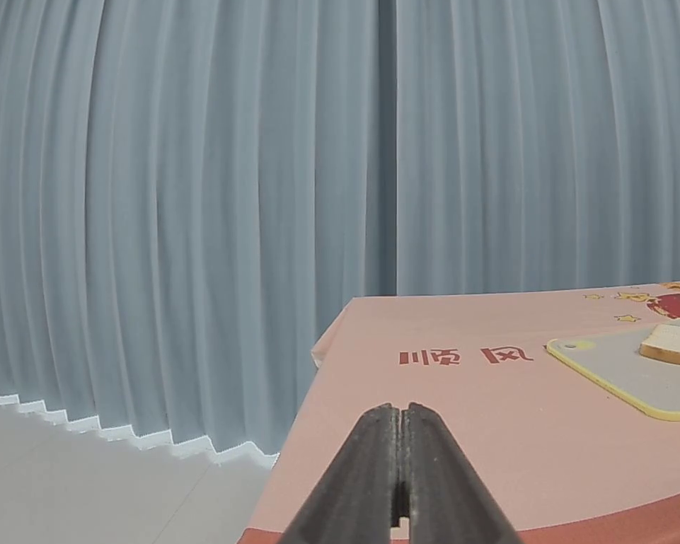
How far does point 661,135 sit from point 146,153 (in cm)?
190.7

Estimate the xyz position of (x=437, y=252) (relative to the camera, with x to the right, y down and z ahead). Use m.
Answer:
(0.314, -0.061, 1.160)

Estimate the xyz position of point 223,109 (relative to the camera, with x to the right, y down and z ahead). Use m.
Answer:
(-0.413, -0.551, 1.180)

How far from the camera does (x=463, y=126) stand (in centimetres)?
108.9

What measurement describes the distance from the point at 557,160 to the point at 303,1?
1.050 metres

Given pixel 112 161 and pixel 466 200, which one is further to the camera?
pixel 112 161

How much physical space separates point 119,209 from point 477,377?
4.602ft

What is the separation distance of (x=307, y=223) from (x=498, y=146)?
68.2cm

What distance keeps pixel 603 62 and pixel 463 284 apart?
959 mm

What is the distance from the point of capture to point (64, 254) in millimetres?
1359

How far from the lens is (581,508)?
15.5 centimetres

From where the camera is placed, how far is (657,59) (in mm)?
922

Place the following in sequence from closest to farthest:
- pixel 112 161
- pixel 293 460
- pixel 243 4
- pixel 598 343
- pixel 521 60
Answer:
1. pixel 293 460
2. pixel 598 343
3. pixel 521 60
4. pixel 243 4
5. pixel 112 161

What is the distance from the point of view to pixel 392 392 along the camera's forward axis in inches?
12.75

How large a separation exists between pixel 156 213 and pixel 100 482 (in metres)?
0.998

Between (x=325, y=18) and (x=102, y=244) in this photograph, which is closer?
(x=325, y=18)

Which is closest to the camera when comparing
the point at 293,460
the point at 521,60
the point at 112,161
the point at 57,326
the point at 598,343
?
the point at 293,460

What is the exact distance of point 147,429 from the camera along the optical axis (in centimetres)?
142.8

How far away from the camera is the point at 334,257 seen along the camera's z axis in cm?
120.3

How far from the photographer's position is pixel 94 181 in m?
1.293

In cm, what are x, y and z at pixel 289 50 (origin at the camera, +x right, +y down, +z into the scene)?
(-18.8, -74.9, 112.4)

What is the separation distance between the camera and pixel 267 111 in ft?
3.828
